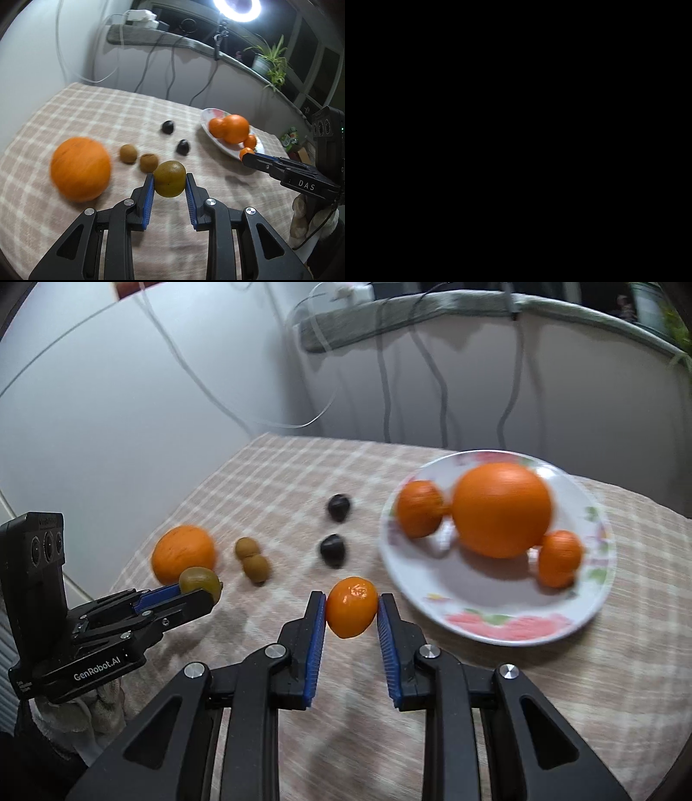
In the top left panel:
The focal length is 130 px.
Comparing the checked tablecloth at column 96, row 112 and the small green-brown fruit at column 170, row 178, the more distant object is the checked tablecloth.
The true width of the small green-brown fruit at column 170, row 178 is 2.7 centimetres.
